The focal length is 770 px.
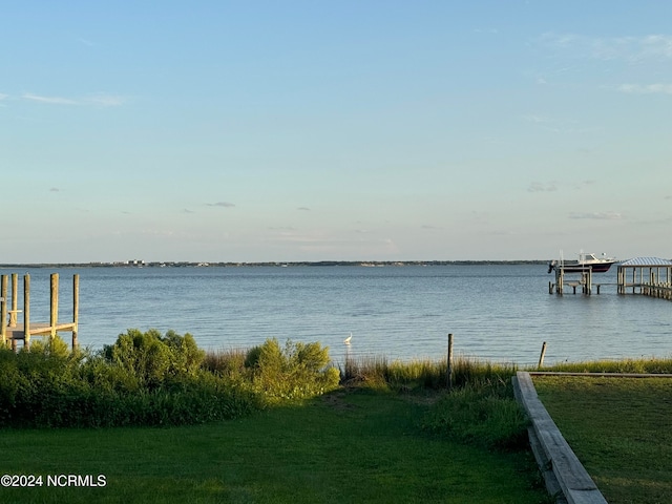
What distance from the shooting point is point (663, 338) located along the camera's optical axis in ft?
121

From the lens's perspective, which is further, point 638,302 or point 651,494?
point 638,302

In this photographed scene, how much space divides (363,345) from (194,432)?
2176 centimetres

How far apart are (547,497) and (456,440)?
3.90 meters

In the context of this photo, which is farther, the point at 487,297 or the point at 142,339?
the point at 487,297

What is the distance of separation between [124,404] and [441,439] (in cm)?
555

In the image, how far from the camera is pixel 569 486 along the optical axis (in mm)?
7145

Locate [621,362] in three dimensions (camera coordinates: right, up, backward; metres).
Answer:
(6.81, -2.65, -18.50)

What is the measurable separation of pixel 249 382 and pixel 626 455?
9.06 m

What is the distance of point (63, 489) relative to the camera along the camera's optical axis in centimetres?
791

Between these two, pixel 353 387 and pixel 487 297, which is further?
pixel 487 297

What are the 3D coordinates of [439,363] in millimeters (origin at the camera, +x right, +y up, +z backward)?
(2684, -2902, -20109)

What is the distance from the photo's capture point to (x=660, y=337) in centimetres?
3756

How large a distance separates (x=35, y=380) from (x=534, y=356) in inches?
828

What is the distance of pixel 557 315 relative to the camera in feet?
171

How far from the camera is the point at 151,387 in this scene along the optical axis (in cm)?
1499

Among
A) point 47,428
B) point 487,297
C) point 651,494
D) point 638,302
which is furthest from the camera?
point 487,297

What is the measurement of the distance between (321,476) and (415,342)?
26707 mm

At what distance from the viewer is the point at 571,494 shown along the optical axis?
22.7ft

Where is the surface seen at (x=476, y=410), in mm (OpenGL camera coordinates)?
(2232, -2516, -12336)

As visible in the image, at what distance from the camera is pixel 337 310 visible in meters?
57.3

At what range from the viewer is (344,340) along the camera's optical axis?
32938 mm

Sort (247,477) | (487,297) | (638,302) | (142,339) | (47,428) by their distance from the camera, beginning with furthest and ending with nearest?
(487,297), (638,302), (142,339), (47,428), (247,477)
